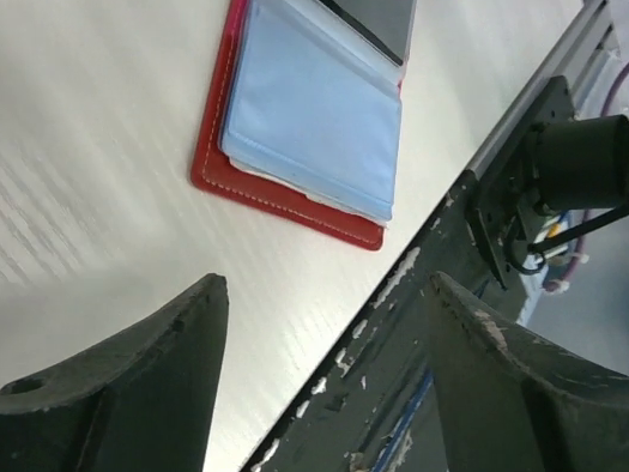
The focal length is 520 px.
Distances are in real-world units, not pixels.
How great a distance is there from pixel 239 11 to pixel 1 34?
82 mm

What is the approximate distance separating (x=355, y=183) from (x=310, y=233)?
1.13 inches

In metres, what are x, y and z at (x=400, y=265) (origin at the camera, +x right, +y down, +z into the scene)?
(0.044, 0.015, 0.265)

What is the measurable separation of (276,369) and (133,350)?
12.0 centimetres

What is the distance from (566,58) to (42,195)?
449 mm

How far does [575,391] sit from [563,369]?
0.041 feet

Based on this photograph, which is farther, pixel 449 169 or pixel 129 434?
pixel 449 169

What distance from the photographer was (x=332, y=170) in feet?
0.702

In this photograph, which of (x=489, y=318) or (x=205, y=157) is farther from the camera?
(x=205, y=157)

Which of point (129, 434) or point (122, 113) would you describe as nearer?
point (129, 434)

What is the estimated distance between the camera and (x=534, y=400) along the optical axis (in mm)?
70

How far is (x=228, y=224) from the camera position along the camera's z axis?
0.191 meters

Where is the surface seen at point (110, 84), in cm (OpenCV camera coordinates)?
(-6.3, -4.7, 16.0)

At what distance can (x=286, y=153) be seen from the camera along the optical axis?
0.196 meters

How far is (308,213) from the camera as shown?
0.701ft

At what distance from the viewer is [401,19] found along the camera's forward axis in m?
0.254

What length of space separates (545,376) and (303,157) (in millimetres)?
142

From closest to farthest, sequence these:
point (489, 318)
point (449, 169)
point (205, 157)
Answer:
point (489, 318) → point (205, 157) → point (449, 169)

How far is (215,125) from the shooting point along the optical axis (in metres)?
0.182

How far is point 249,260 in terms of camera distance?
0.197 metres

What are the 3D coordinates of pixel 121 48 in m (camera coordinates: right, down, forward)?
(-0.060, -0.059, 0.162)

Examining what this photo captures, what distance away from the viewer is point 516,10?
376mm

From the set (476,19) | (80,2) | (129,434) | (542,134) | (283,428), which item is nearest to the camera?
(129,434)
